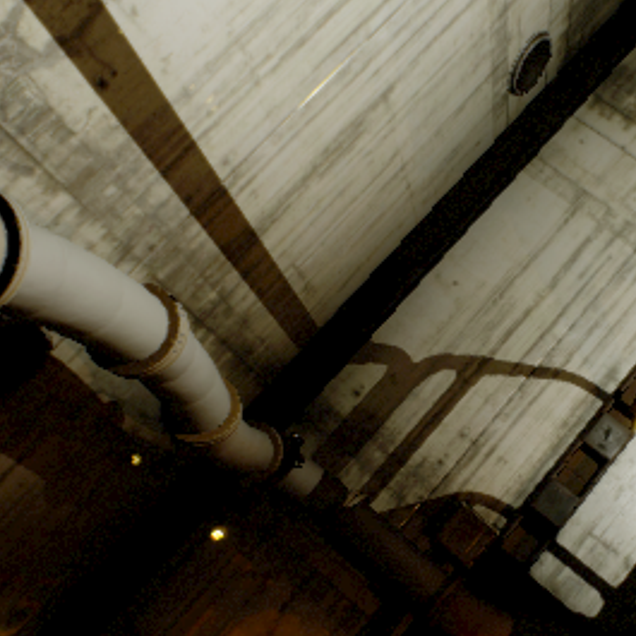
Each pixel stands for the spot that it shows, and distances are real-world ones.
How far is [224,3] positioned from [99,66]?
1009 millimetres

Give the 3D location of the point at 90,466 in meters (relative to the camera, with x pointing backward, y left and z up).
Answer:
(-8.10, 2.16, -1.50)

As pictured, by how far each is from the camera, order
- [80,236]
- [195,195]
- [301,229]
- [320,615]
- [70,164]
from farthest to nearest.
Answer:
[320,615], [301,229], [195,195], [80,236], [70,164]

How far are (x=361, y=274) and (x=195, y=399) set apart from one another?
13.7 ft

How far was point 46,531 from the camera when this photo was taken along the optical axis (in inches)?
324

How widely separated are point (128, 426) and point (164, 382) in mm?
2530

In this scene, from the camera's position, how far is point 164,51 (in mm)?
5727

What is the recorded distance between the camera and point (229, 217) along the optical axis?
288 inches

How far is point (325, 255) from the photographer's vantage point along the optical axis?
353 inches

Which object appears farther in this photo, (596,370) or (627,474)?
(596,370)

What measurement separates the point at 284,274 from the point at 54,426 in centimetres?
270

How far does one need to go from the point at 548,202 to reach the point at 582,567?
483 centimetres

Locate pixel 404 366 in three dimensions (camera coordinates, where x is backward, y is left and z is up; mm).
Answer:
(-9769, -1117, -622)

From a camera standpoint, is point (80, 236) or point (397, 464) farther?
point (397, 464)

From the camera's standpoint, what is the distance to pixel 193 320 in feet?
25.8

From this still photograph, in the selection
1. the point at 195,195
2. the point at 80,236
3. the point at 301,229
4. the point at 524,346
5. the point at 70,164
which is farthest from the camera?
the point at 524,346

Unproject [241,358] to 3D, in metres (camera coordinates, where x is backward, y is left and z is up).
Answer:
(-8.98, 0.80, -0.49)

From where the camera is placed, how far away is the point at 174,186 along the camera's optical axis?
21.5ft

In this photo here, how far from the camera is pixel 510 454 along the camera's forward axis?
901 centimetres

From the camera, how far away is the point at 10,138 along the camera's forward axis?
17.5 ft

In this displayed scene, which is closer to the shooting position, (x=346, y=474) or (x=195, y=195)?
(x=195, y=195)

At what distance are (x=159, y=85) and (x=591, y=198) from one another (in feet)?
20.6

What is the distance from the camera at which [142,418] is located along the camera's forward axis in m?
8.26
